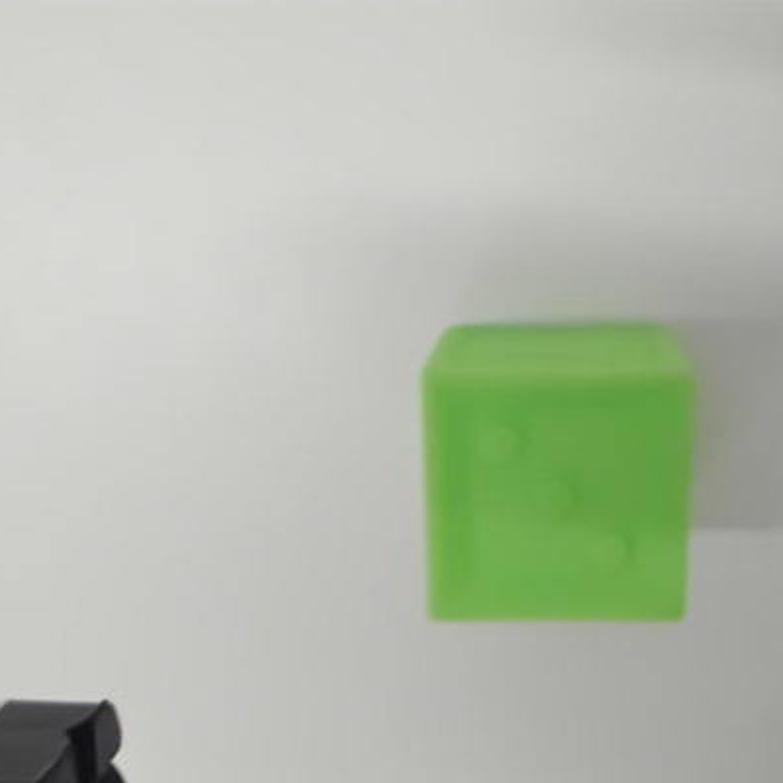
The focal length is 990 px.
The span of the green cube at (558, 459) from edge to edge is 5.3 centimeters.
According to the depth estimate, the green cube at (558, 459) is 19.9 centimeters from the camera.
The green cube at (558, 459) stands 5.3 centimeters high.
